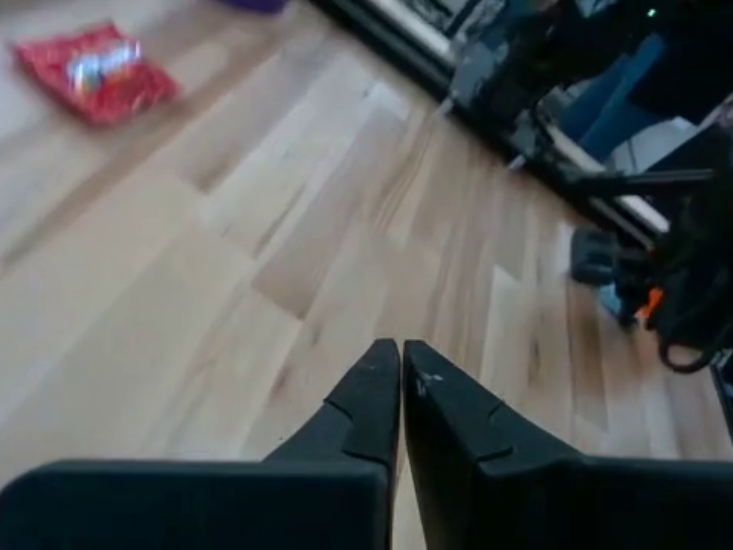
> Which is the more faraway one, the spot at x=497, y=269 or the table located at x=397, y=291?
The spot at x=497, y=269 is deeper.
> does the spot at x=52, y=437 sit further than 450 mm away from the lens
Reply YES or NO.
NO
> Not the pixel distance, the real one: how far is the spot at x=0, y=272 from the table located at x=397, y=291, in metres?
The distance is about 0.234 m.
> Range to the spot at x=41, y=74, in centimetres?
It's roughly 28.5 cm from the lens.
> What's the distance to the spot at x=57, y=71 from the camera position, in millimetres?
Approximately 291 mm.
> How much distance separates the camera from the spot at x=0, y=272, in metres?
Approximately 0.221 m.
